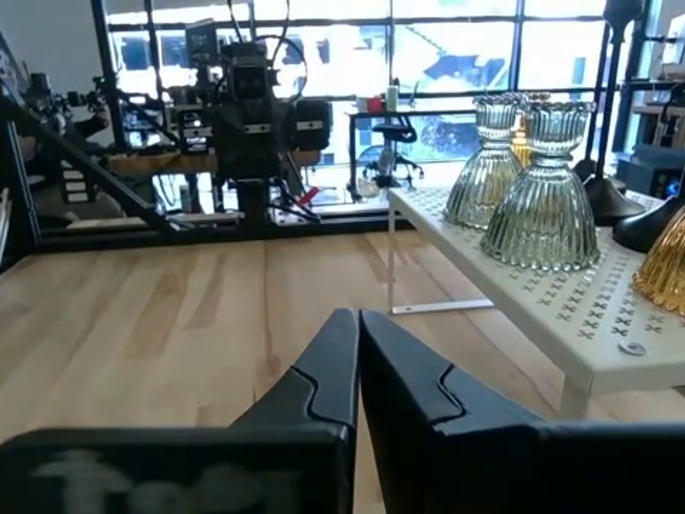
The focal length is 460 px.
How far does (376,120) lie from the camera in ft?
14.920

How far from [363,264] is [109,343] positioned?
0.336m

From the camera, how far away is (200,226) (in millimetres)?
749

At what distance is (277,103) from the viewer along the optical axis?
1.822 ft

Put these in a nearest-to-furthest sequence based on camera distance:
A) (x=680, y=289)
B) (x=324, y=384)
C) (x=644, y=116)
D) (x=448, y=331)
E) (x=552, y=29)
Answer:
(x=324, y=384), (x=680, y=289), (x=448, y=331), (x=644, y=116), (x=552, y=29)

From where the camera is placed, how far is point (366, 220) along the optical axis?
31.04 inches

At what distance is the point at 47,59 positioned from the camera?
2981 millimetres

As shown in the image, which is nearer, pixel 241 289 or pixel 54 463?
pixel 54 463

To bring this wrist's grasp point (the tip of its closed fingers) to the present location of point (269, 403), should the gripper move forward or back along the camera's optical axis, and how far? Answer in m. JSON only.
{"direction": "back", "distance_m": 0.046}

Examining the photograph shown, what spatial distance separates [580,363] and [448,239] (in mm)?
151

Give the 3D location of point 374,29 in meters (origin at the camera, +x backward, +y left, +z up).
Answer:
(-4.447, -0.305, 2.189)

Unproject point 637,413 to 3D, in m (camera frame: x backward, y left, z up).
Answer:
(-0.369, -0.230, -0.122)

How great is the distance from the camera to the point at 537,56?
451.2 cm

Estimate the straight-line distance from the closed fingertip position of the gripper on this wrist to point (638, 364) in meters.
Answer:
0.132

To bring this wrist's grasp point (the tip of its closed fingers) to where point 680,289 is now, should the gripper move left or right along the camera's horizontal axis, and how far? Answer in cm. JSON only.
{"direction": "right", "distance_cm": 15.2}

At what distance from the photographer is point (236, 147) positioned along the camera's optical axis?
561 mm

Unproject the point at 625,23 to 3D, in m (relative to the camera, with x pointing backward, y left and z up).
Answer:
(-0.330, -0.199, 0.164)

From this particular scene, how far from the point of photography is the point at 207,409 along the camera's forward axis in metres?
0.369

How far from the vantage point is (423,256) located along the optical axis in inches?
26.78

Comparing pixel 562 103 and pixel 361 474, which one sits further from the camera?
pixel 361 474

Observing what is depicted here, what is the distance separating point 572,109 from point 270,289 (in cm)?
40.7

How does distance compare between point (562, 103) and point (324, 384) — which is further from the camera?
point (562, 103)

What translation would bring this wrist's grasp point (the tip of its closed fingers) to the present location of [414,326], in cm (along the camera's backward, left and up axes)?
(-38.0, -6.9, -5.4)

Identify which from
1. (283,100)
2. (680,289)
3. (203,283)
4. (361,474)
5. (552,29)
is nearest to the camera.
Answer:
(680,289)

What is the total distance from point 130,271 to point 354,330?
0.624 meters

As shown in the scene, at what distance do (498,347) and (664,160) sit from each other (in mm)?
3618

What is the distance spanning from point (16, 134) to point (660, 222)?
792mm
